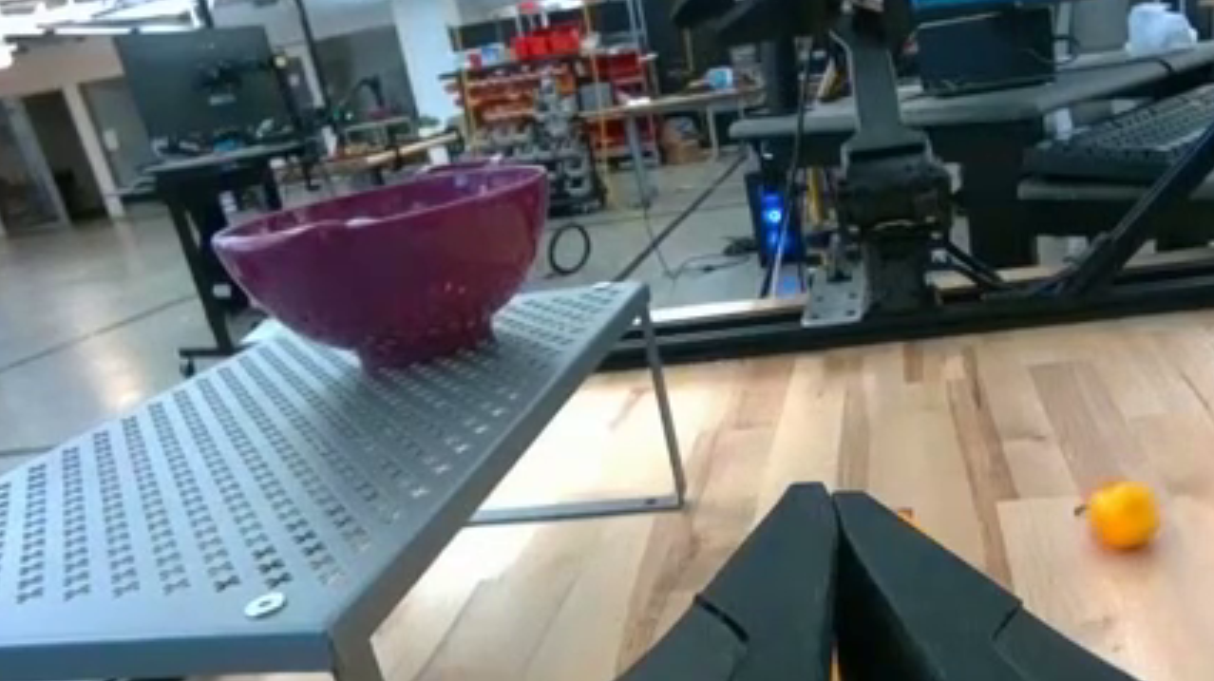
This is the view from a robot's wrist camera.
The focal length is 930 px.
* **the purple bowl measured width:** 12.2 centimeters
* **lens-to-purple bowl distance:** 38.9 centimeters
